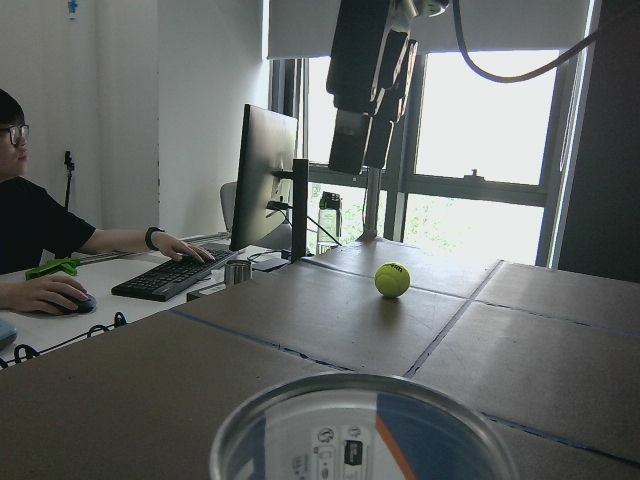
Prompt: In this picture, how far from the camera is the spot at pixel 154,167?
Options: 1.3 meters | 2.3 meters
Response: 2.3 meters

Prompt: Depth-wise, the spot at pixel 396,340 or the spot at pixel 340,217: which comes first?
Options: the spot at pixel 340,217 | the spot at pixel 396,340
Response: the spot at pixel 396,340

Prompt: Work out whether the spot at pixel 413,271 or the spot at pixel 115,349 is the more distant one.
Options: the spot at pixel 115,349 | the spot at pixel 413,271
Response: the spot at pixel 413,271

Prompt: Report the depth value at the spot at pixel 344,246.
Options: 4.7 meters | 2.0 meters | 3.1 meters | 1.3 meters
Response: 1.3 meters

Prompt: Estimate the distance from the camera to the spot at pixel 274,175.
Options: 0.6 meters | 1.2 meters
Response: 1.2 meters

